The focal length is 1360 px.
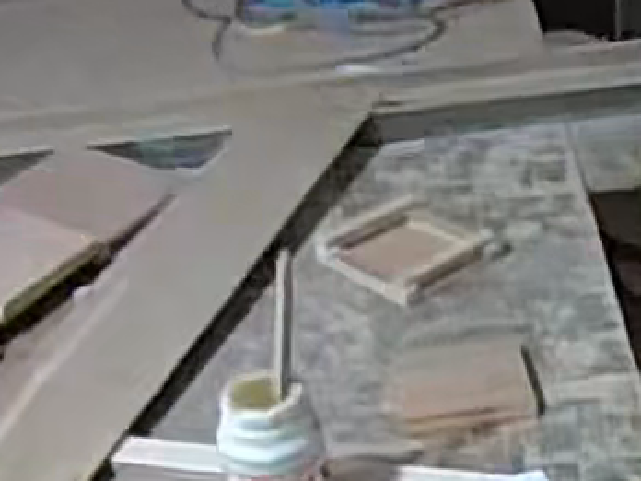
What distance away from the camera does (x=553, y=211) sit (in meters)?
1.47

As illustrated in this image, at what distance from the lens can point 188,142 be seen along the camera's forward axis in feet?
5.70

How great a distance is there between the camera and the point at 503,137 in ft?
5.42

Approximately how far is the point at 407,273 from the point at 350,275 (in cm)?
5.8

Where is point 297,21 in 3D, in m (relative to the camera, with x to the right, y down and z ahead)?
(-0.036, -0.344, 2.150)

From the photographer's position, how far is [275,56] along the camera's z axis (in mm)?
2056

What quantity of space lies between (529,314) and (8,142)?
30.51 inches

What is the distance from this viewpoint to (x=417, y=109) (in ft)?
5.59

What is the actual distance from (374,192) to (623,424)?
0.52 meters

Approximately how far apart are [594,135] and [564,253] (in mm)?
281

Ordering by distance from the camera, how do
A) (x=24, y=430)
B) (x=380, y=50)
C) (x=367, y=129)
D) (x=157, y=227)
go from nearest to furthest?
(x=24, y=430)
(x=157, y=227)
(x=367, y=129)
(x=380, y=50)

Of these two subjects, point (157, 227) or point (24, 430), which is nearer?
point (24, 430)

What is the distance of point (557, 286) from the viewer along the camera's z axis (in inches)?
52.04

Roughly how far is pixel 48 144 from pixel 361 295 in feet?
1.90

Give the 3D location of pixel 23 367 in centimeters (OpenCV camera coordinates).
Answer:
(-28.2, 12.1, 128.6)

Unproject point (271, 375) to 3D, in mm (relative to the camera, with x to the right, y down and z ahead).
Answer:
(-36, 99, 1000)

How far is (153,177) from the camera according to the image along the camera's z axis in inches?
64.59

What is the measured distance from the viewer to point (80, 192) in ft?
5.27

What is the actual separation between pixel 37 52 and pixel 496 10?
0.87m

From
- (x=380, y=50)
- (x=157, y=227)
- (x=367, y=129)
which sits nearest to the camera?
(x=157, y=227)

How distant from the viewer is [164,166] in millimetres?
1671
